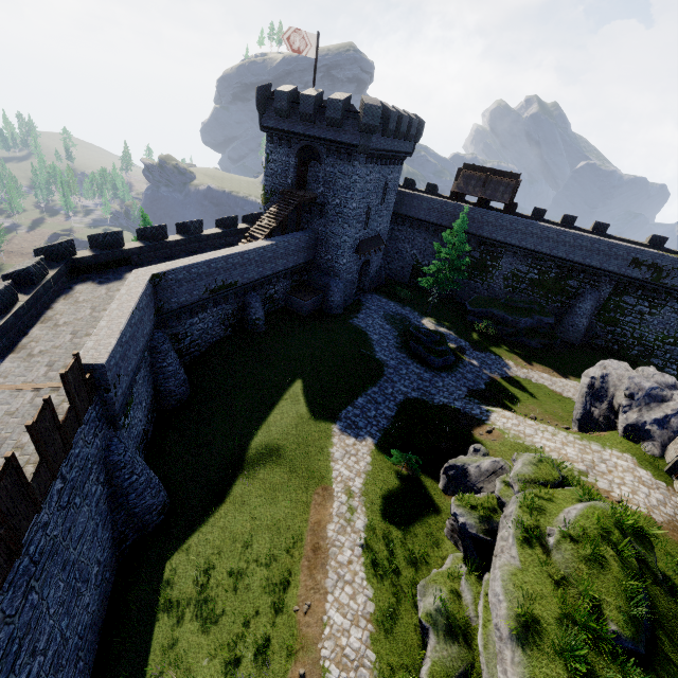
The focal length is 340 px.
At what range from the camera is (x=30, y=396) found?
37.8ft

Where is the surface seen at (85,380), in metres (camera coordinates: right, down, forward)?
(-8.50, 1.40, 11.35)

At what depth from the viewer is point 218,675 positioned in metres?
11.4

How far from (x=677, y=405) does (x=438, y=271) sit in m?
19.6

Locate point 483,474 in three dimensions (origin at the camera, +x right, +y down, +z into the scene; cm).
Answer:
(686, 641, 1608)

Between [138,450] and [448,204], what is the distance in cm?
3644

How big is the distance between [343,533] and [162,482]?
9880mm

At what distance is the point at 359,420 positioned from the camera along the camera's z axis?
20828mm

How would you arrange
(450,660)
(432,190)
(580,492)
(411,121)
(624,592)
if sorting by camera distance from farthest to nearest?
(432,190), (411,121), (580,492), (450,660), (624,592)

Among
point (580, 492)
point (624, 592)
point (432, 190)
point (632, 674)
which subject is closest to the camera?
point (632, 674)

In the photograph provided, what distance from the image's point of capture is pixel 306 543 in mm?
14898

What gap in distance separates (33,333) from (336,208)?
74.6ft

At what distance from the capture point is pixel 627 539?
10203mm

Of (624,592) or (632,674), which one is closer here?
(632,674)

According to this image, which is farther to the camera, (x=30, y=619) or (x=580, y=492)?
(x=580, y=492)

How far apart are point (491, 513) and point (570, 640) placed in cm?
477

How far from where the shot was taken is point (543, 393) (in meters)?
26.7

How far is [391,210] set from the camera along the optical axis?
119 ft

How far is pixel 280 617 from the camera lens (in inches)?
500

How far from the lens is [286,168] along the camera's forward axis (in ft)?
100

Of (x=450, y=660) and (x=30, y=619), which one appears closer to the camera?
(x=30, y=619)

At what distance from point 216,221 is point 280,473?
20.4m

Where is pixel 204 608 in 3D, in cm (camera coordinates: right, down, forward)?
(-524, 1054, 1325)
